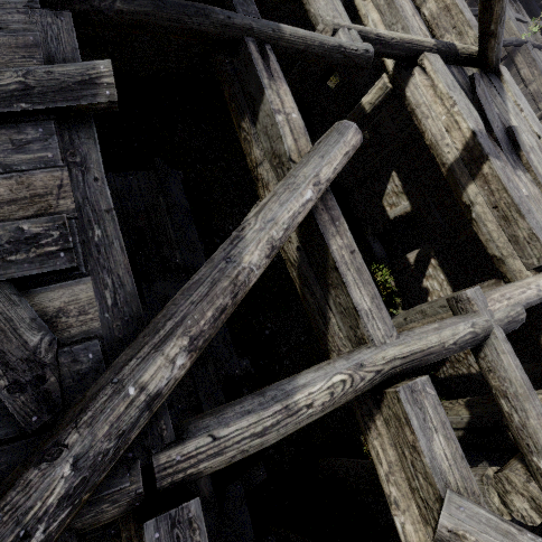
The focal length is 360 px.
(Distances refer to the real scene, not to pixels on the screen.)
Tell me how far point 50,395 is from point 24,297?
0.74 metres

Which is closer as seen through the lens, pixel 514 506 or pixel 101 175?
pixel 101 175

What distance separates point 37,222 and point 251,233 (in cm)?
167

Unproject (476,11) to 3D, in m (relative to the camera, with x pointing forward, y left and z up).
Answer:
(19.19, -10.85, 13.79)

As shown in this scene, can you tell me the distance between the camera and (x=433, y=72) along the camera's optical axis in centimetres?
670

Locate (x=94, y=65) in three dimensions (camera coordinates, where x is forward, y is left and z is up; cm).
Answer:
(316, 164, 190)

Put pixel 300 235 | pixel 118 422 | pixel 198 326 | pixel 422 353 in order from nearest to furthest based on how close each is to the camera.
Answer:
pixel 118 422 → pixel 198 326 → pixel 422 353 → pixel 300 235

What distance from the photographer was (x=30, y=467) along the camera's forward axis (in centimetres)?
187

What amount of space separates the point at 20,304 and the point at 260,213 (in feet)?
6.58

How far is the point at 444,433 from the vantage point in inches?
144

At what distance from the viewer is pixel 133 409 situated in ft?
7.12

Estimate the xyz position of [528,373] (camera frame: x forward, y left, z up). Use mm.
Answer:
(8961, -6069, -2419)

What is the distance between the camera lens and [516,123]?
24.7 ft

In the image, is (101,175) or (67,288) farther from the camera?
(101,175)

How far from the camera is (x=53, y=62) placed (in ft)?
10.7

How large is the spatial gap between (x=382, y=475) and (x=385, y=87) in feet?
23.4

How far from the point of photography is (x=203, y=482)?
5.33m

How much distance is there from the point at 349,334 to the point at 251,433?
1.68m

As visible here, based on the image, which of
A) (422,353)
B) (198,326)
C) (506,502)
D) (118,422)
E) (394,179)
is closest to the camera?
(118,422)

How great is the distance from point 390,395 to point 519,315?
2.36 metres

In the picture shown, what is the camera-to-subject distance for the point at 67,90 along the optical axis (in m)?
3.03

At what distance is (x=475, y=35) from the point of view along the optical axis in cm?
829

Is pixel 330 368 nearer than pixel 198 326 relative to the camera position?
No
